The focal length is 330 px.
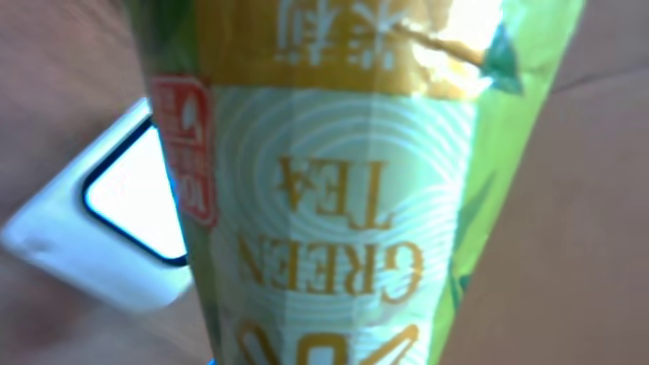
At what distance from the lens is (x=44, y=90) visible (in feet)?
0.71

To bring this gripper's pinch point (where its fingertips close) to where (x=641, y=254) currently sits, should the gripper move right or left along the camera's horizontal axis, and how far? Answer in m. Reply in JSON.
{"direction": "right", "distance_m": 0.231}

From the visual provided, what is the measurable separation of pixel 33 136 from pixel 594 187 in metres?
0.37

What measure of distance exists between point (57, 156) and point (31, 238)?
0.05 metres

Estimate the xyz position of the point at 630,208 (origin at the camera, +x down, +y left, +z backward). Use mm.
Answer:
(18, -203, -215)

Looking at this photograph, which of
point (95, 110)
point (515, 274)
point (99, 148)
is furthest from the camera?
point (515, 274)

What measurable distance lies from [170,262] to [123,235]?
3.0 cm

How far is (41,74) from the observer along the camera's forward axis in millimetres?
217

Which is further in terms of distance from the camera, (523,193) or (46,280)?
(523,193)

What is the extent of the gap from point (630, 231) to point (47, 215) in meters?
0.37

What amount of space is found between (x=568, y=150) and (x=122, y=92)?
0.32m

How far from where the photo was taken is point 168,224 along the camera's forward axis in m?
0.19

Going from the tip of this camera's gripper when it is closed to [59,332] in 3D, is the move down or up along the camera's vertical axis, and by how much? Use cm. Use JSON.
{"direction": "down", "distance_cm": 5.6}

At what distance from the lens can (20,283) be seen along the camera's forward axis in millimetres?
189

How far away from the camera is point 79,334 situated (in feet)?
0.66

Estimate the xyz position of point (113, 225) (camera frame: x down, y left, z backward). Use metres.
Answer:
(0.024, 0.111, -0.174)

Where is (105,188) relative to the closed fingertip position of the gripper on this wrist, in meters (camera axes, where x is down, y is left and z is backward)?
(-0.031, 0.113, -0.077)

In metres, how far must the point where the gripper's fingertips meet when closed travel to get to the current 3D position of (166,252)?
0.13

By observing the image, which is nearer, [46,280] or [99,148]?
[99,148]

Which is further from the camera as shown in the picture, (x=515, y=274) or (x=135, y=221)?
(x=515, y=274)

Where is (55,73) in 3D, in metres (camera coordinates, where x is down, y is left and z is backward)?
(-0.074, 0.182, -0.223)

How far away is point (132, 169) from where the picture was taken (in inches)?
7.03

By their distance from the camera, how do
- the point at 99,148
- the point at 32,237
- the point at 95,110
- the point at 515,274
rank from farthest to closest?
the point at 515,274 → the point at 95,110 → the point at 32,237 → the point at 99,148

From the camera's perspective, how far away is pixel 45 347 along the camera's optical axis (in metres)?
0.19

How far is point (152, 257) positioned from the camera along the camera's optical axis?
18.7 cm

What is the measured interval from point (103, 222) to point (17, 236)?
0.07 metres

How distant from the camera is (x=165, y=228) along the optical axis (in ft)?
0.62
